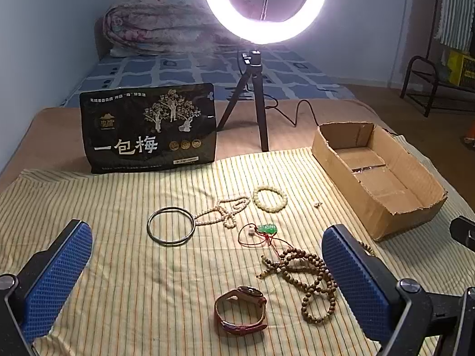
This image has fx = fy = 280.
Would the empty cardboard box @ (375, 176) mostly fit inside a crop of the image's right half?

yes

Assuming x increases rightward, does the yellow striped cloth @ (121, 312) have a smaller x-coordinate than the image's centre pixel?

yes

